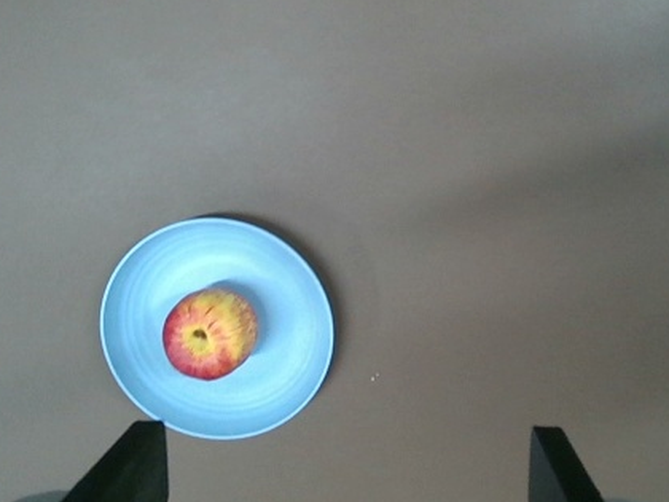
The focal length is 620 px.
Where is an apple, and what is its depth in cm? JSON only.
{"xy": [211, 335], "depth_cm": 48.5}
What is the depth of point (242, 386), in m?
0.56
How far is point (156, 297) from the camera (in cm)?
53.9
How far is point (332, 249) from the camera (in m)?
0.54
